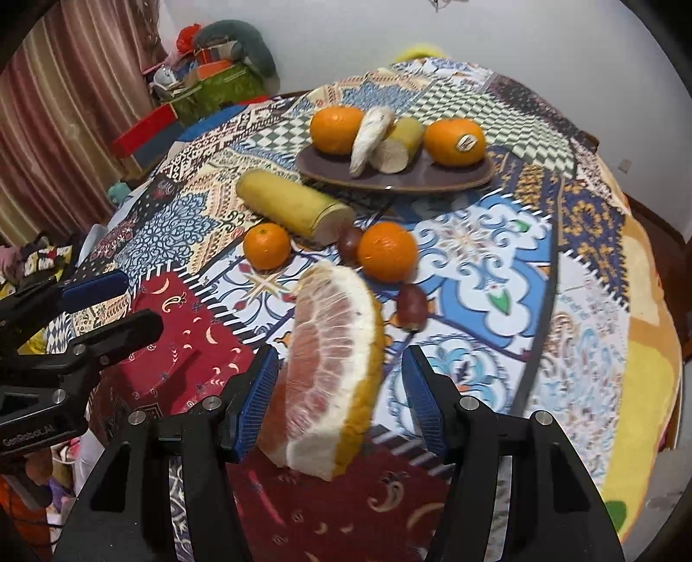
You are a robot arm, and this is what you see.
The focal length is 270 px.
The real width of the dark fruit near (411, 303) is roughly 1.6cm.
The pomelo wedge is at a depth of 9.9cm.
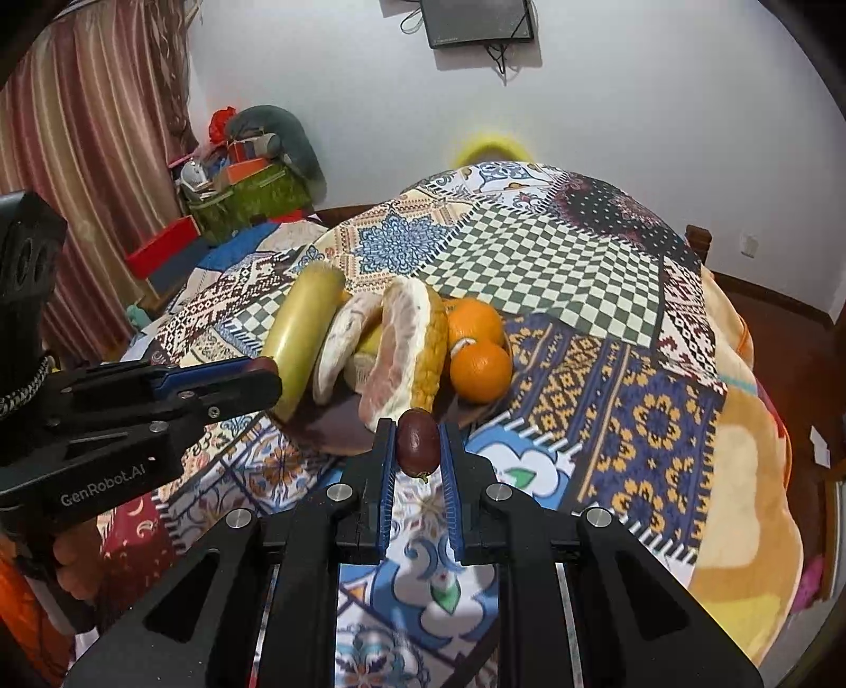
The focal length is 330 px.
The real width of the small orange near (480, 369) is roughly 3.6cm.
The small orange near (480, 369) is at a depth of 18.3cm.
